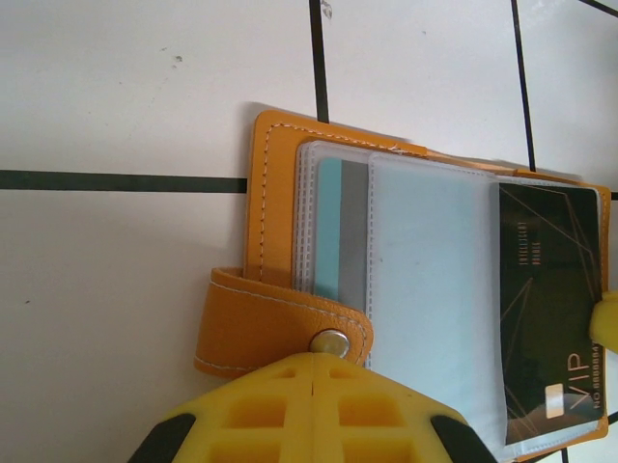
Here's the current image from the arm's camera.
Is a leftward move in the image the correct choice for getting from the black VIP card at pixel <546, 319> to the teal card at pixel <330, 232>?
Yes

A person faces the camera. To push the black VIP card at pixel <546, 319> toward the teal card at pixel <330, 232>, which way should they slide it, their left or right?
Right

